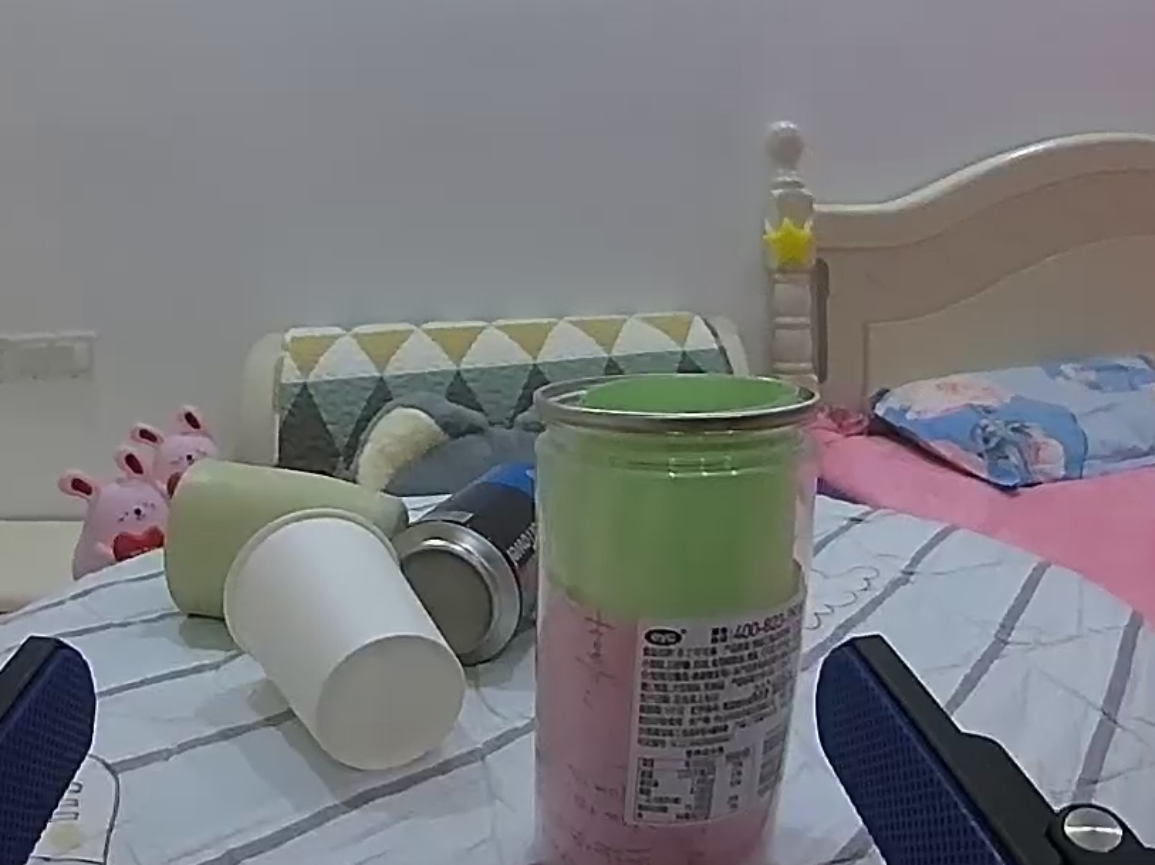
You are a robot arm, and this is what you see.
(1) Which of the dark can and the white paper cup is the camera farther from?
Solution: That's the dark can.
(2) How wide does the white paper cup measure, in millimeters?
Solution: About 57 mm.
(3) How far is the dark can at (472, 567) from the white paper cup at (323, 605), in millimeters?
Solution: Close to 81 mm.
